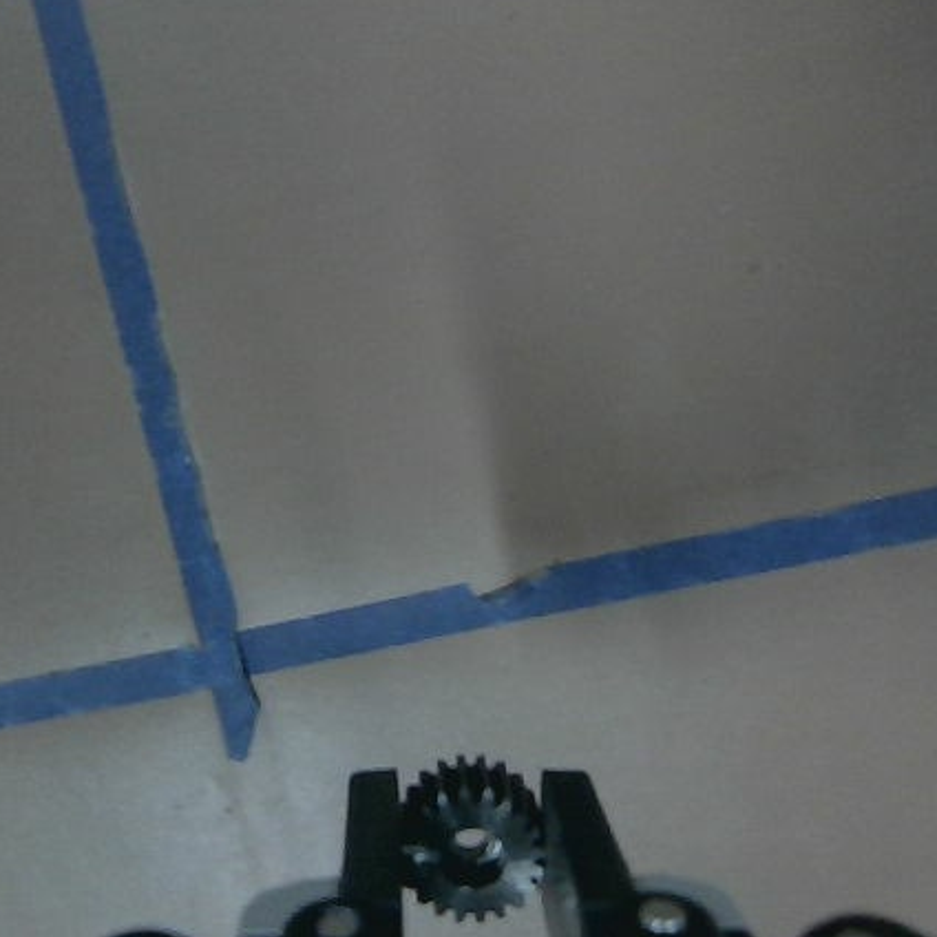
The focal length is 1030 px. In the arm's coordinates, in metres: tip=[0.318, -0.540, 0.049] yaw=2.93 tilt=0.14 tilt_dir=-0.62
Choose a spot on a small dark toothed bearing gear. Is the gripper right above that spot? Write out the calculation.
Small dark toothed bearing gear: at (474, 858)
Where the gripper would land: (469, 836)
Gap right in the picture ~ 0.001 m
Gap up in the picture ~ 0.000 m
Picture right, in the arm's axes = (cos(yaw), sin(yaw)) = (cos(2.93), sin(2.93)) = (-0.978, 0.210)
Picture up, in the arm's axes = (-sin(yaw), cos(yaw)) = (-0.210, -0.978)
Move = gap right * picture right + gap up * picture up = 0.001 * (-0.978, 0.210) + 0.000 * (-0.210, -0.978) = (-0.001, 0.000) m
Target = tip + move = (0.318, -0.540) + (-0.001, 0.000) = (0.317, -0.540) m
Length of the move = sqrt((-0.001)**2 + 0.000**2) = 0.001 m
Lined up (within 0.02 m)? 0.001 < 0.02, so yes
